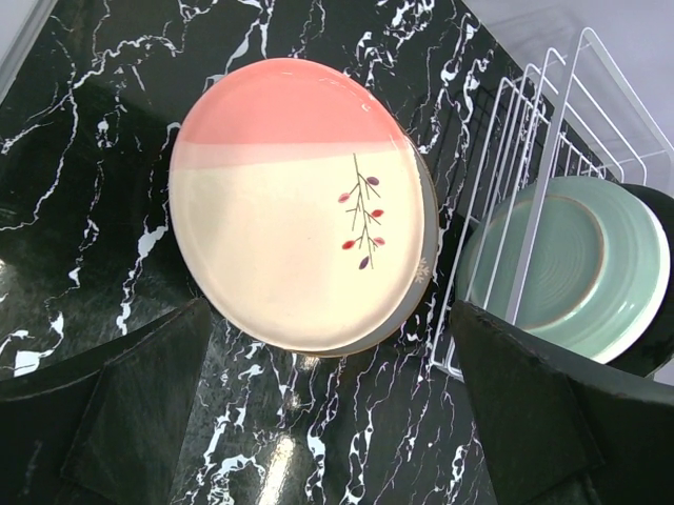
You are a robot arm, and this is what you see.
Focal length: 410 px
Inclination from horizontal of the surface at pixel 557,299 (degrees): 87
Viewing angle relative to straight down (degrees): 34
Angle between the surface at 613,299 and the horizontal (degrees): 61
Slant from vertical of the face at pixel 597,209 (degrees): 16
